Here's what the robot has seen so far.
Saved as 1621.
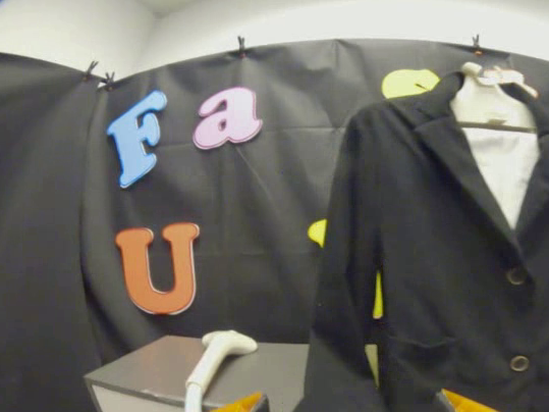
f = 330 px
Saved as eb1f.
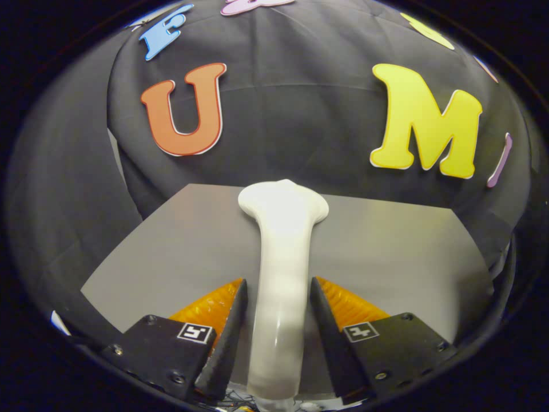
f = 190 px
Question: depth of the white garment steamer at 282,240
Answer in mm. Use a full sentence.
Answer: The distance between the camera and the white garment steamer at 282,240 comes out to 169 millimeters.

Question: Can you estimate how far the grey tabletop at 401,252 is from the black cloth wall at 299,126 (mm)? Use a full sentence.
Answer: Between the black cloth wall at 299,126 and the grey tabletop at 401,252, the distance is 358 millimeters.

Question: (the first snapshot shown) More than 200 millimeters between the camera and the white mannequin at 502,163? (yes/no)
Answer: yes

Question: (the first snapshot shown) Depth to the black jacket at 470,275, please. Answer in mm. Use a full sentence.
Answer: The image puts the black jacket at 470,275 at a depth of 333 millimeters.

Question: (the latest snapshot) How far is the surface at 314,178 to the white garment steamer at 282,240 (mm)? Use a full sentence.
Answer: The surface at 314,178 and the white garment steamer at 282,240 are 327 millimeters apart.

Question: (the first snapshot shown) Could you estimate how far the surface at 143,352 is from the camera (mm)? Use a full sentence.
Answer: The camera is separated from the surface at 143,352 by 642 millimeters.

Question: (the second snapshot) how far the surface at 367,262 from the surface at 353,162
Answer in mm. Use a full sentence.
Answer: The Euclidean distance from the surface at 367,262 to the surface at 353,162 measures 311 millimeters.

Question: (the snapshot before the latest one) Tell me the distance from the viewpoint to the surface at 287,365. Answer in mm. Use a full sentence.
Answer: Judging by eye, the surface at 287,365 is 550 millimeters from the camera.

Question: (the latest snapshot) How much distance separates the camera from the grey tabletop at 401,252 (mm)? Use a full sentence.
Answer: Judging by eye, the grey tabletop at 401,252 is 184 millimeters from the camera.

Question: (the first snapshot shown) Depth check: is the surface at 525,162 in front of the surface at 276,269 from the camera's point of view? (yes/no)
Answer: yes

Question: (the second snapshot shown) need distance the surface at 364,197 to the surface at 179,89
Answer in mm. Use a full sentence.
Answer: Measured point to point, the surface at 364,197 and the surface at 179,89 are 614 millimeters apart.

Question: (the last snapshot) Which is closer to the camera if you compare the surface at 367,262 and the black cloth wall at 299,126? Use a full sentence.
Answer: Checking the surface at 367,262 against the black cloth wall at 299,126, the one with less depth is the surface at 367,262.

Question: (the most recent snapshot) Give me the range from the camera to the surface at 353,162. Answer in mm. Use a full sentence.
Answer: The camera sees the surface at 353,162 at a depth of 409 millimeters.

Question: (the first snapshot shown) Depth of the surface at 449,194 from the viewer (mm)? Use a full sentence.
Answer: The range from the camera to the surface at 449,194 is 368 millimeters.

